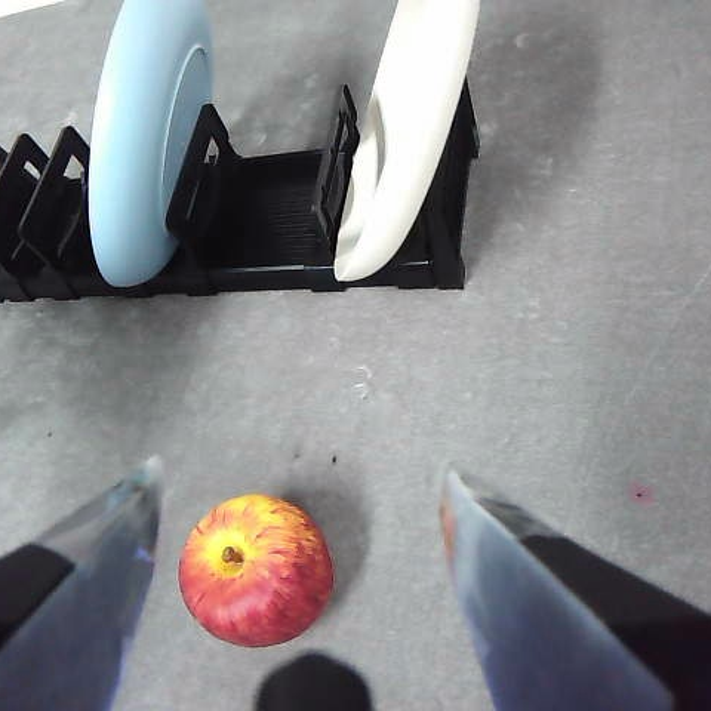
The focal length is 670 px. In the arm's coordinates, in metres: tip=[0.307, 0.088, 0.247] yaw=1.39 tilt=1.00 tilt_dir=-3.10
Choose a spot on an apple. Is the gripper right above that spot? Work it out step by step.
Apple: at (256, 571)
Going straight down, the gripper lands at: (456, 671)
Offset right in the image ≈ -0.077 m
Offset up in the image ≈ 0.035 m
Image right, in the arm's axes = (cos(yaw), sin(yaw)) = (cos(1.39), sin(1.39)) = (0.180, 0.984)
Image up, in the arm's axes = (-sin(yaw), cos(yaw)) = (-0.984, 0.180)
Move = offset right * image right + offset up * image up = -0.077 * (0.180, 0.984) + 0.035 * (-0.984, 0.180) = (-0.048, -0.069) m
Target = tip + move = (0.307, 0.088) + (-0.048, -0.069) = (0.259, 0.019) m
Distance to move = sqrt((-0.048)^2 + (-0.069)^2) = 0.084 m
Lined up (within 0.02 m)? 0.084 >= 0.02, so no
